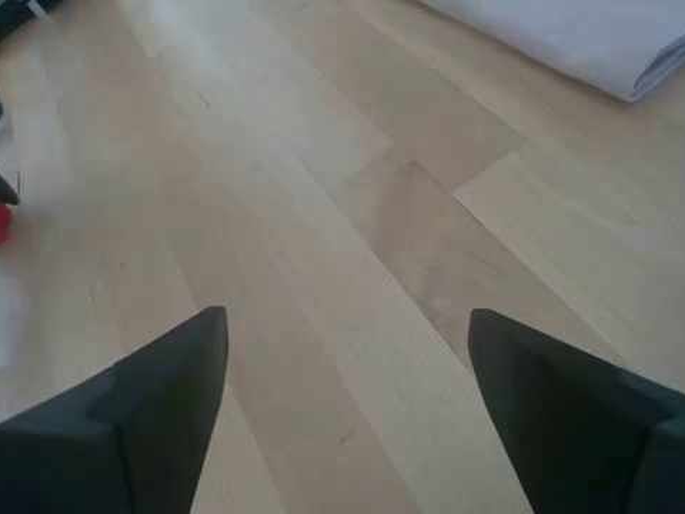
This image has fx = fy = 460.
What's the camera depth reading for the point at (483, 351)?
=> about 10.3 cm
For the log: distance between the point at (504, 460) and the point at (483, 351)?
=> about 9.2 cm
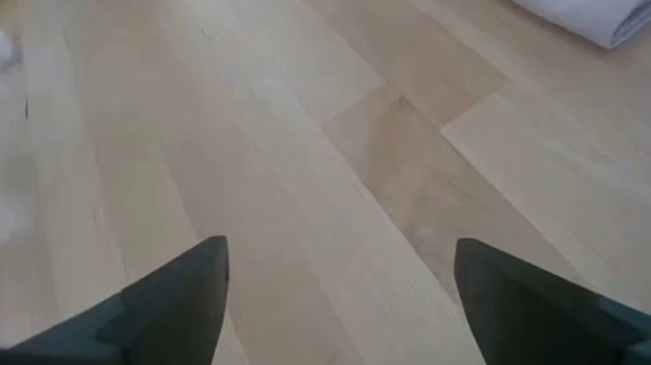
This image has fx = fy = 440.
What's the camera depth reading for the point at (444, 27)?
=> about 26.7 cm
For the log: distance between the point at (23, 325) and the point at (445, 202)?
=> about 25.2 cm
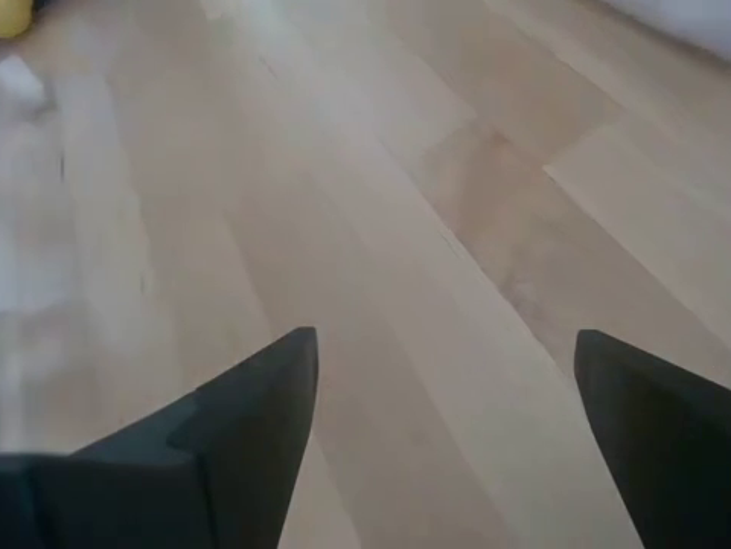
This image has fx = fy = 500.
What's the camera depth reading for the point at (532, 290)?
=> about 19.0 cm
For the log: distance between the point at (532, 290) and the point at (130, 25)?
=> about 44.4 cm
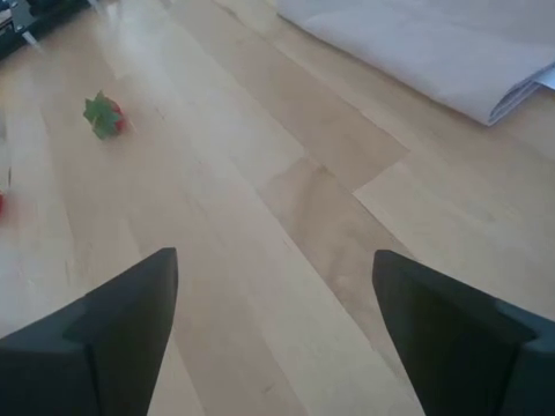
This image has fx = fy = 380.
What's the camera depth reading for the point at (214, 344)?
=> about 21.3 cm
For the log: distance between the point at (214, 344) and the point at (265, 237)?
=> about 7.3 cm
